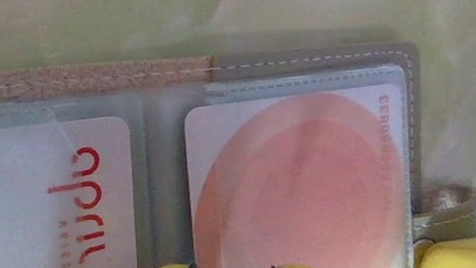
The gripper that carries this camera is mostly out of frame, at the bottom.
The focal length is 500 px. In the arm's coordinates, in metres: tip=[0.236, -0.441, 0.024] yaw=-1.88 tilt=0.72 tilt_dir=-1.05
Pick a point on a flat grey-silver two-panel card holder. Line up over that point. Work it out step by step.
Flat grey-silver two-panel card holder: pixel (328, 63)
Spot straight below the gripper: (232, 258)
Gap right in the picture ≈ 0.031 m
Gap up in the picture ≈ 0.039 m
Picture right, in the arm's axes = (cos(yaw), sin(yaw)) = (cos(-1.88), sin(-1.88)) = (-0.304, -0.953)
Picture up, in the arm's axes = (-sin(yaw), cos(yaw)) = (0.953, -0.304)
Move = gap right * picture right + gap up * picture up = 0.031 * (-0.304, -0.953) + 0.039 * (0.953, -0.304) = (0.028, -0.041) m
New position = tip + move = (0.236, -0.441) + (0.028, -0.041) = (0.264, -0.482) m
Distance to move = sqrt(0.028^2 + (-0.041)^2) = 0.050 m
Lined up before moving (within 0.02 m)? 0.050 >= 0.02, so no
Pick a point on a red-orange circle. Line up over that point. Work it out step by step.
Red-orange circle: pixel (297, 180)
Spot straight below the gripper: (232, 258)
Gap right in the picture ≈ 0.014 m
Gap up in the picture ≈ 0.014 m
Picture right, in the arm's axes = (cos(yaw), sin(yaw)) = (cos(-1.88), sin(-1.88)) = (-0.304, -0.953)
Picture up, in the arm's axes = (-sin(yaw), cos(yaw)) = (0.953, -0.304)
Move = gap right * picture right + gap up * picture up = 0.014 * (-0.304, -0.953) + 0.014 * (0.953, -0.304) = (0.009, -0.018) m
New position = tip + move = (0.236, -0.441) + (0.009, -0.018) = (0.245, -0.459) m
Distance to move = sqrt(0.009^2 + (-0.018)^2) = 0.02012 m
Lined up before moving (within 0.02 m)? 0.02012 >= 0.02, so no
